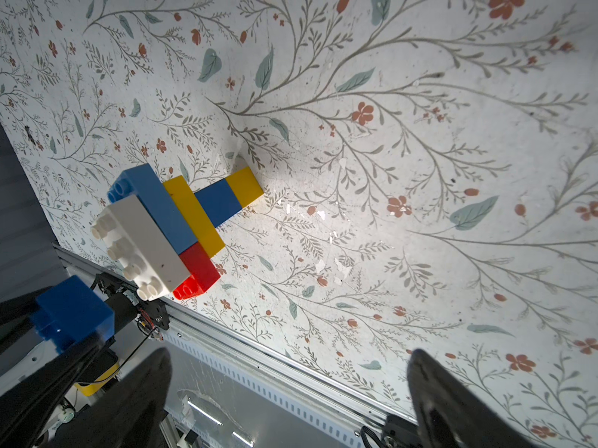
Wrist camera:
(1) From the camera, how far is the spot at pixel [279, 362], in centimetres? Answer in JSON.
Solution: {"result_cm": 38.8}
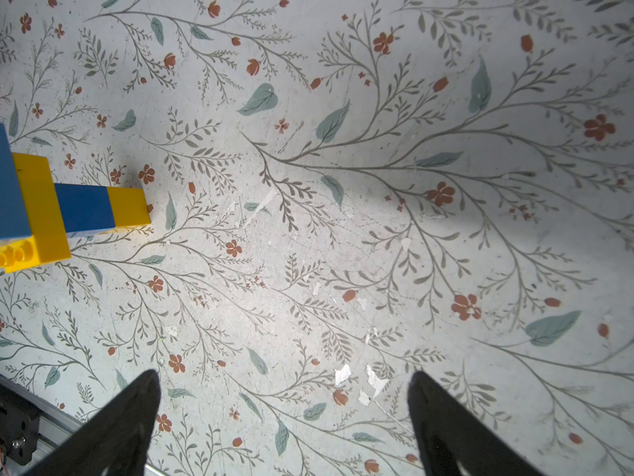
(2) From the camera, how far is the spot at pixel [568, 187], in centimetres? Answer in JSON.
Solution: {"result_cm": 18.7}
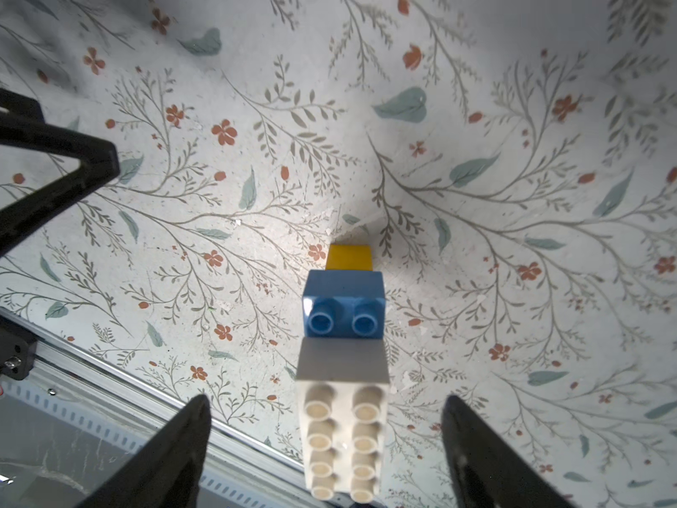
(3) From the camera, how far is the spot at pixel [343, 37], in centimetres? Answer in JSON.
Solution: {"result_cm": 16.9}
